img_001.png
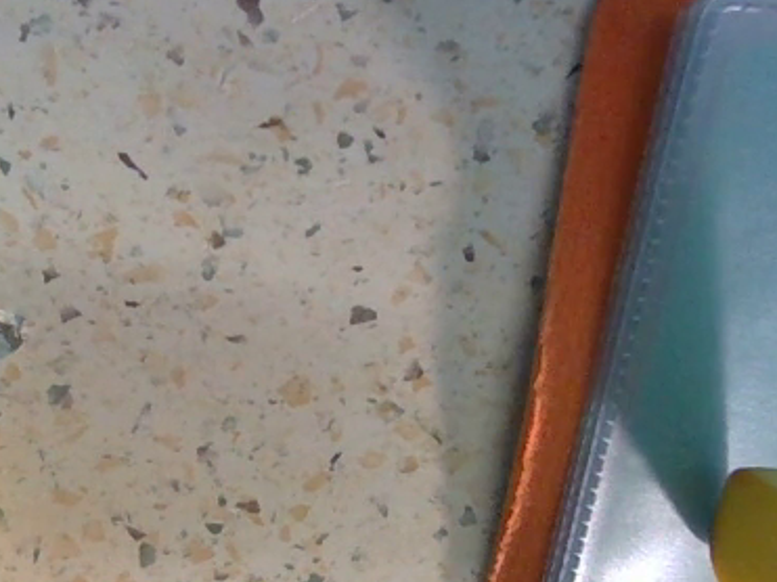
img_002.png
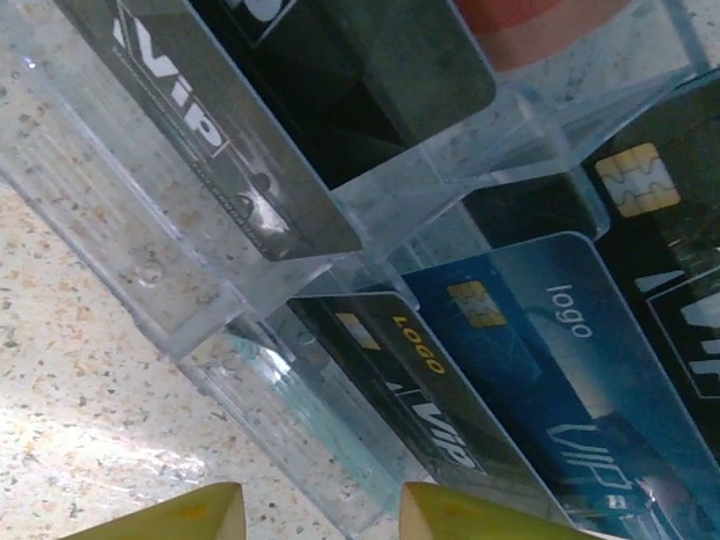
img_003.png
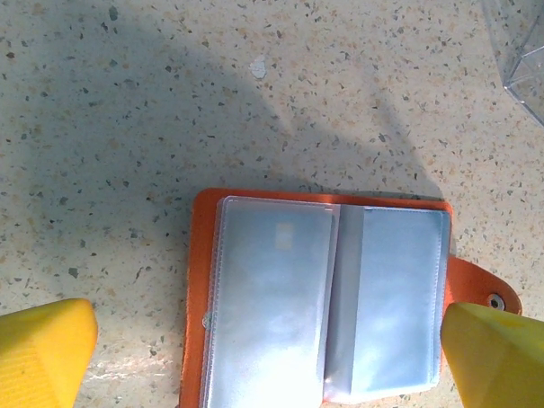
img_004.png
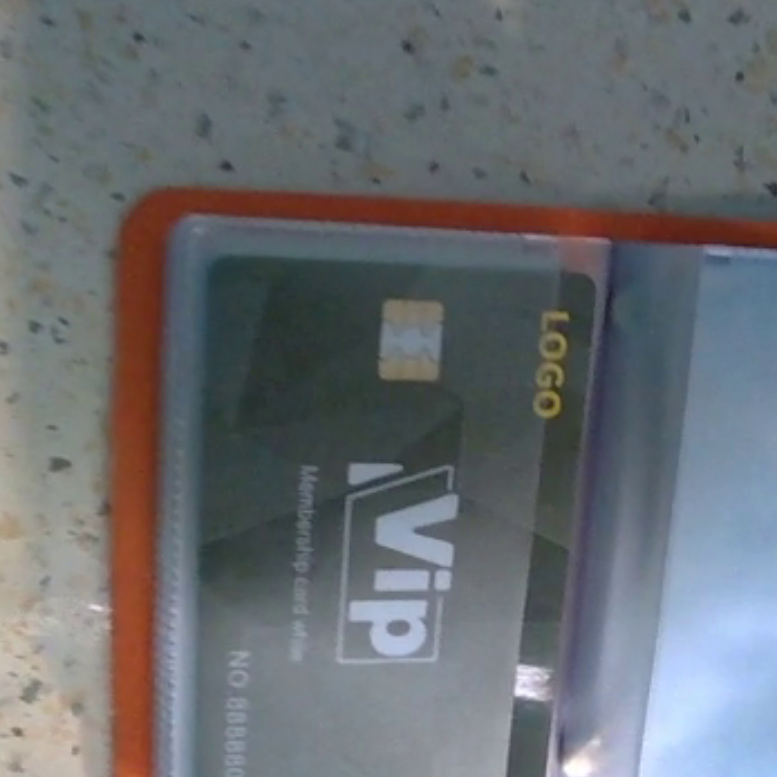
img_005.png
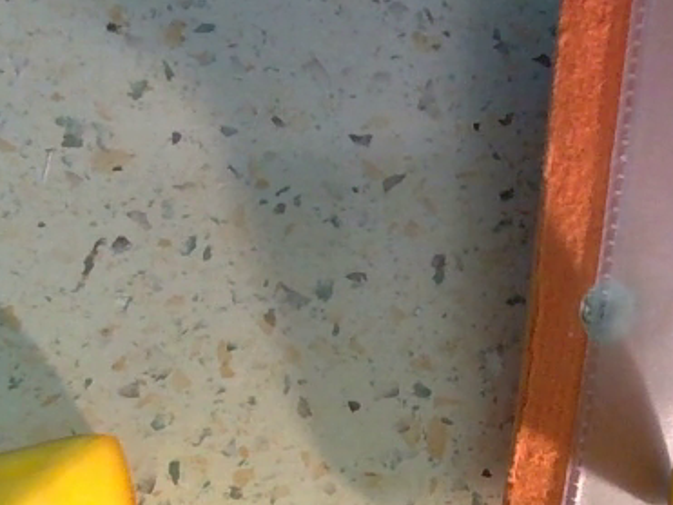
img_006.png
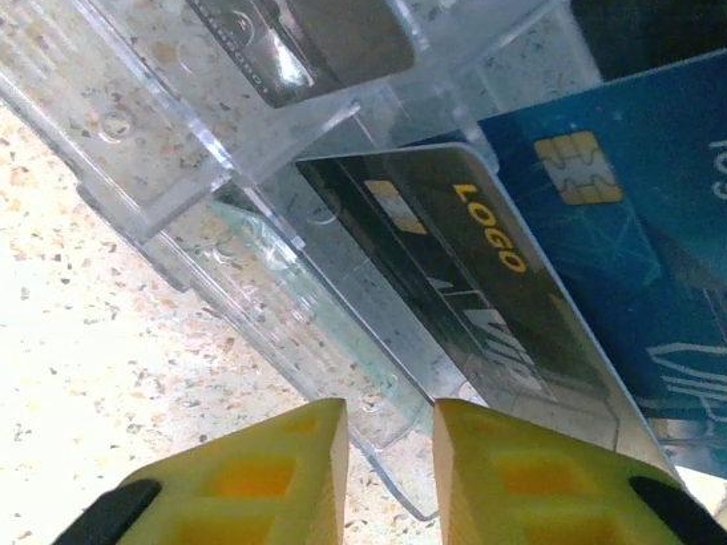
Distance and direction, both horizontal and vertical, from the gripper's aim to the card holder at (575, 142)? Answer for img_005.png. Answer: Right 2.4 cm, then up 3.8 cm
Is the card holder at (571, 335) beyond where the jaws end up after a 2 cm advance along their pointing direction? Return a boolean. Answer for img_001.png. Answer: False
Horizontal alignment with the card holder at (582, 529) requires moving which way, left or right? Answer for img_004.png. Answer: Right
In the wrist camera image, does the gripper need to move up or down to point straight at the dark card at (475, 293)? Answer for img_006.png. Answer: Up
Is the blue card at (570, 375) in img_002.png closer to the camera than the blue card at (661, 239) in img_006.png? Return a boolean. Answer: False
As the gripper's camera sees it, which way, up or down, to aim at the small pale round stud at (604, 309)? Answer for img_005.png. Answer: Up
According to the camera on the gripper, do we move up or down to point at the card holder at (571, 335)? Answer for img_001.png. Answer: Up
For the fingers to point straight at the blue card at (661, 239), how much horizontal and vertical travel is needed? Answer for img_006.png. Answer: Right 3.4 cm, then up 4.2 cm
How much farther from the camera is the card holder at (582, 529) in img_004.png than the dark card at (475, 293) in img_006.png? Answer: 4.4 cm
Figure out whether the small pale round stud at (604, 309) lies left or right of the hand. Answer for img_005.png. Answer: Right
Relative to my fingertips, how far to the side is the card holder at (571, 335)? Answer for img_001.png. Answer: Right 3.0 cm
